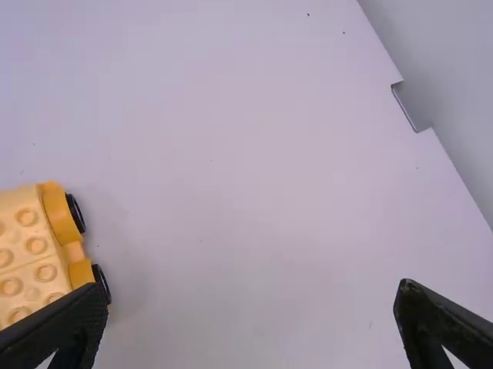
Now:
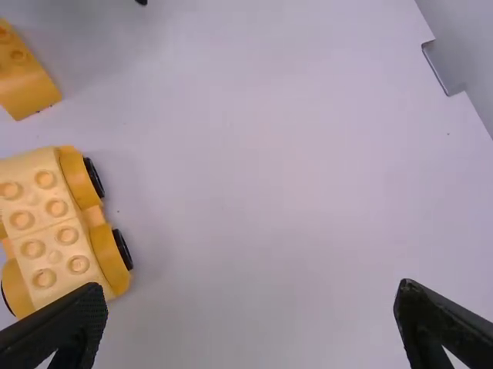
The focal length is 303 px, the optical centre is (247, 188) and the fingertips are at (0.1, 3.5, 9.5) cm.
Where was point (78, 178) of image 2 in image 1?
[60, 214]
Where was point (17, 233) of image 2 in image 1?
out of view
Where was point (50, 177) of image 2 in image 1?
[31, 215]
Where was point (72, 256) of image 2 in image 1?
[50, 293]
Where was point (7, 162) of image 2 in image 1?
out of view
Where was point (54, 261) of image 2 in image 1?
[31, 299]
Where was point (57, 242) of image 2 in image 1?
[35, 279]
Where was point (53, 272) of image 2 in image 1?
[30, 310]
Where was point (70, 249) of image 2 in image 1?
[48, 286]
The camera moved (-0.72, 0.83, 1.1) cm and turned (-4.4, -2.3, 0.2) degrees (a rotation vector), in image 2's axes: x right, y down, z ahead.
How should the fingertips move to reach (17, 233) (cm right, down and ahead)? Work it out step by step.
Same point in image 1: out of view, so can't triangulate
Depth: about 14.8 cm
Right of the camera: about -11.4 cm
Down from the camera: about 2.2 cm
From the fingertips = (right, down, depth) - fingertips = (-11.4, 2.2, 14.8) - (0.1, 3.5, 9.5) = (-11.5, -1.3, 5.3) cm
Would the fingertips close on that exact spot? no
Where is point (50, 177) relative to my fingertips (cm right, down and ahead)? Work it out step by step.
Same point in image 1: (31, 215)
Lens distortion: small
Without the rotation = (31, 215) rotated by (4.4, 2.3, -0.2) degrees = (50, 192)
Shift in y = 192 - 177 = 15 px
Pixels from centre = 192 - 188 = 4 px
Depth = (focal length * move down - pixels from centre * move ahead) / shift = (303 * 0.83 - 4 * 1.1) / 15 = (251.49 - 4.4) / 15 = 247.09 / 15 = 16.5 cm
Right of the camera: about -10.9 cm
Down from the camera: about -0.6 cm
From the fingertips = (right, down, depth) - fingertips = (-10.9, -0.6, 16.5) - (0.1, 3.5, 9.5) = (-11.0, -4.1, 7.0) cm
Would the fingertips close on that exact spot? no
